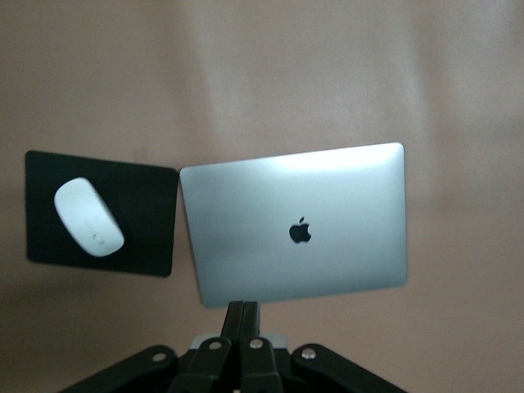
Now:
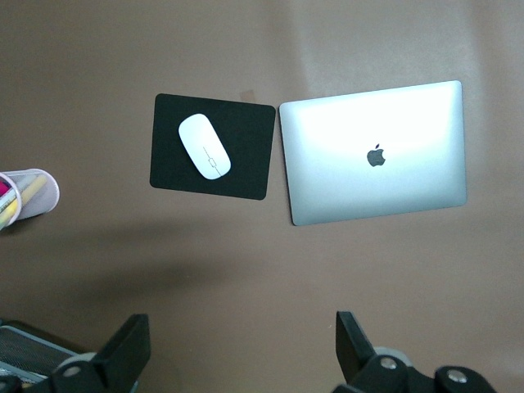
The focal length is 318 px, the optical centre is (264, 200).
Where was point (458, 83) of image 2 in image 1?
[400, 146]
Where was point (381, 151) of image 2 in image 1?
[306, 225]
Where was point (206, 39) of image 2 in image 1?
[85, 84]
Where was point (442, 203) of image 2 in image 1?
[379, 283]
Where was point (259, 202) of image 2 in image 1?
[163, 280]
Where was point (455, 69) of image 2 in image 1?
[397, 128]
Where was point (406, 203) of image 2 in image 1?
[337, 283]
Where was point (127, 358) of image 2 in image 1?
on the gripper
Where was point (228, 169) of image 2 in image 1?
[121, 245]
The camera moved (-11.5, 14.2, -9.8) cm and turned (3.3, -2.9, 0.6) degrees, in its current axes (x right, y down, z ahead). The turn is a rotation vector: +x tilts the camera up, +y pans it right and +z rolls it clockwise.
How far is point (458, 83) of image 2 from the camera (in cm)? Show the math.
Same point in image 1: (400, 146)
Lens distortion: small
Without the rotation = (400, 146) rotated by (-3.3, 2.9, -0.6) degrees = (418, 162)
Disparity in y = 162 - 83 = 79 px
Pixels from centre = 162 - 200 = -38 px
Depth = (focal length * move down - pixels from centre * move ahead) / disparity = (318 * 14.2 - (-38) * (-9.8)) / 79 = (4515.6 - 372.4) / 79 = 4143.2 / 79 = 52.4 cm
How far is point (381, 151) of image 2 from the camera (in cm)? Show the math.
Same point in image 1: (306, 225)
Lens distortion: small
Without the rotation = (306, 225) rotated by (-3.3, 2.9, -0.6) degrees = (323, 243)
Disparity in y = 243 - 151 = 92 px
Pixels from centre = 243 - 200 = 43 px
Depth = (focal length * move down - pixels from centre * move ahead) / disparity = (318 * 14.2 - 43 * (-9.8)) / 92 = (4515.6 - (-421.4)) / 92 = 4937 / 92 = 53.7 cm
